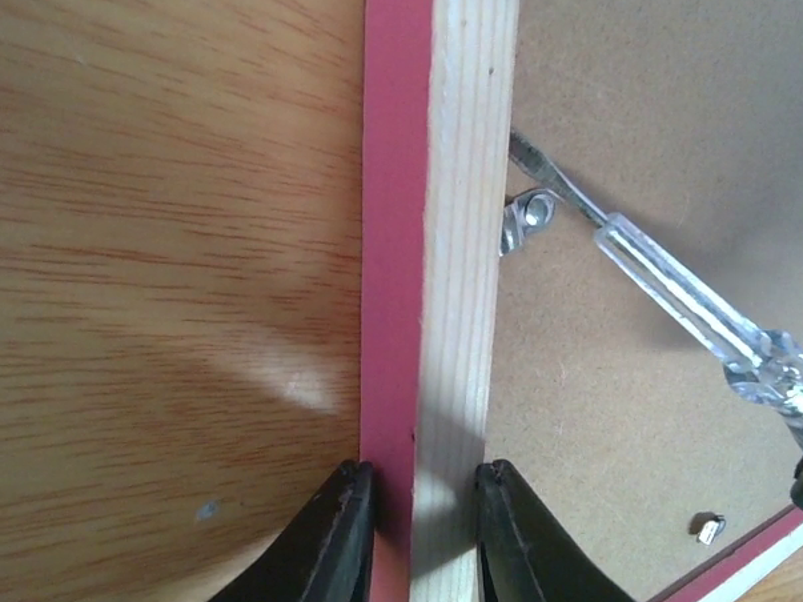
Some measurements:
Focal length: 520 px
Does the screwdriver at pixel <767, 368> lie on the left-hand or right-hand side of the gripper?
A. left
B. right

B

